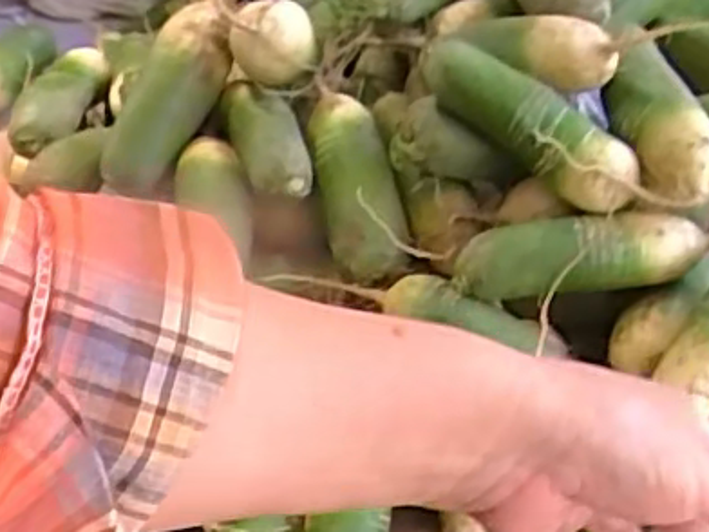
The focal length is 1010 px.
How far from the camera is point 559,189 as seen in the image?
715mm

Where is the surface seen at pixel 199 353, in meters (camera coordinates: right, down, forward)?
(-0.040, 0.023, 0.266)

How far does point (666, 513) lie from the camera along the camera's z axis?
1.048 ft

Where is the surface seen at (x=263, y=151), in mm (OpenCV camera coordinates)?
(-71, -89, 787)

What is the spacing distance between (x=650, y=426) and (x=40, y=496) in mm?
182

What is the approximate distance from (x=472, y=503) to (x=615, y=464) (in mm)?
46

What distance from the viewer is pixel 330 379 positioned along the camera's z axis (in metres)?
0.287

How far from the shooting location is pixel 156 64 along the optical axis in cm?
84.6

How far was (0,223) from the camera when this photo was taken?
256 mm

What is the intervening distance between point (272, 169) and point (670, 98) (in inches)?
11.70

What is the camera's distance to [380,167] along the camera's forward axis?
2.617 ft

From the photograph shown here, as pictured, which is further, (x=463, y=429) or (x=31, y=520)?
(x=463, y=429)

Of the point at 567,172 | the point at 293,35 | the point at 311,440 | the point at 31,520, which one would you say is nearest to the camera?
the point at 31,520

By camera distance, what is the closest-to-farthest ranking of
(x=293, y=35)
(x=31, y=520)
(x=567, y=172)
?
1. (x=31, y=520)
2. (x=567, y=172)
3. (x=293, y=35)

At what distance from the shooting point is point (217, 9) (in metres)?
0.789

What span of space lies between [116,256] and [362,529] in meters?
0.442

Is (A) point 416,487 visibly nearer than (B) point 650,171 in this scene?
Yes

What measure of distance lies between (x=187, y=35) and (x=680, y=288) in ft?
1.425

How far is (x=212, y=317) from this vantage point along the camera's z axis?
0.272 m

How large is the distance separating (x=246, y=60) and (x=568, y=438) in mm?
570

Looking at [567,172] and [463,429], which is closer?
[463,429]

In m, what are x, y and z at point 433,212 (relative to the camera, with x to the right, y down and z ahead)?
(0.062, -0.042, 0.796)

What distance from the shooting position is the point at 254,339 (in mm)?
279
